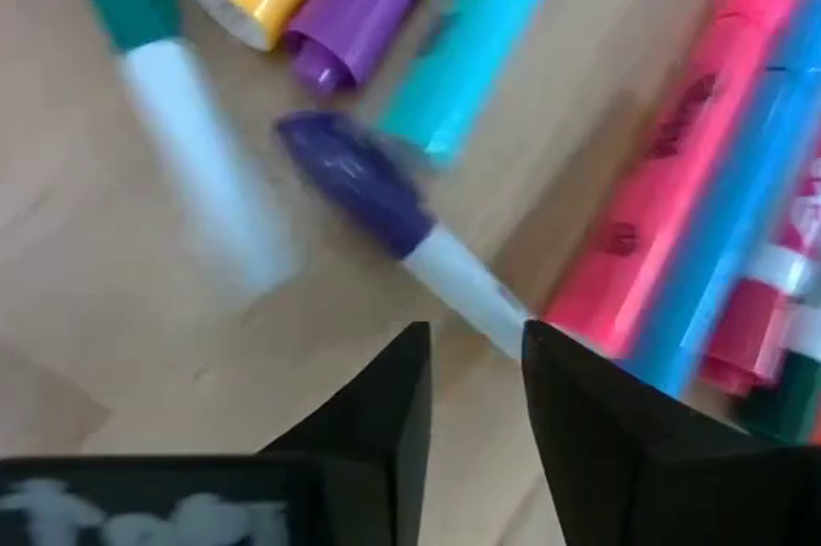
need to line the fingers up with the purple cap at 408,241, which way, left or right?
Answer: Left!
